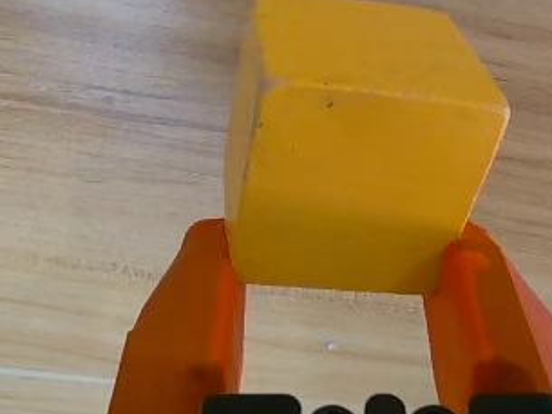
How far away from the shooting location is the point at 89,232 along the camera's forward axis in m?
0.218

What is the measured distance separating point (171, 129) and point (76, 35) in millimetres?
36

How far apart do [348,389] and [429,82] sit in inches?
6.71

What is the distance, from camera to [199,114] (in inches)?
8.00

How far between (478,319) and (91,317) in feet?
0.518

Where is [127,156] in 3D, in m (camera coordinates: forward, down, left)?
(0.208, -0.015, 0.043)

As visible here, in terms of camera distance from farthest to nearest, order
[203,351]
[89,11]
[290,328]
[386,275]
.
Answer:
1. [290,328]
2. [89,11]
3. [386,275]
4. [203,351]

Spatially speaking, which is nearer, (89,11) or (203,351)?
(203,351)

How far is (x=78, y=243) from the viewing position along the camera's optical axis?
0.220m

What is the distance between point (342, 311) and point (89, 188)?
0.300ft

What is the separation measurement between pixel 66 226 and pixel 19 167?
0.023 metres

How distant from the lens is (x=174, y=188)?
8.41 inches

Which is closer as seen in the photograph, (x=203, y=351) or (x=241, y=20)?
(x=203, y=351)

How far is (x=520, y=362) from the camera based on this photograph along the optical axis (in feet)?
0.318

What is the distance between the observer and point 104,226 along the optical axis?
0.218 metres

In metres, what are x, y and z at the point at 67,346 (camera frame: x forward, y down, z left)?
(0.238, 0.046, 0.069)

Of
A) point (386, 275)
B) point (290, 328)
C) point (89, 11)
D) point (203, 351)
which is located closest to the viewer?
point (203, 351)

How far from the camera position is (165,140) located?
0.677 feet

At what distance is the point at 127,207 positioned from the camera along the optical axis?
0.215 m

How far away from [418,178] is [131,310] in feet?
0.477

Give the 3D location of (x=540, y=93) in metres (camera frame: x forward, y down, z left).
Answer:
(0.206, -0.034, -0.078)

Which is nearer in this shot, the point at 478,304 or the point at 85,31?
the point at 478,304

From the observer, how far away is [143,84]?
198 millimetres
